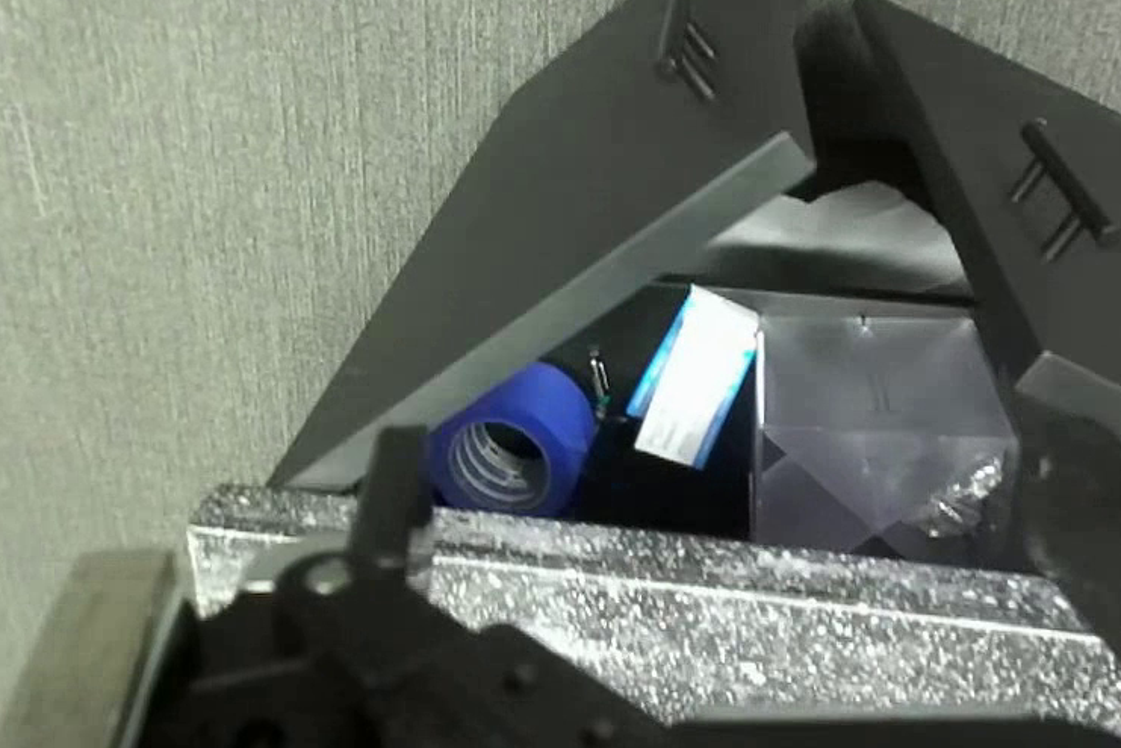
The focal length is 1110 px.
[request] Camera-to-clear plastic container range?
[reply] Around 70.9 centimeters.
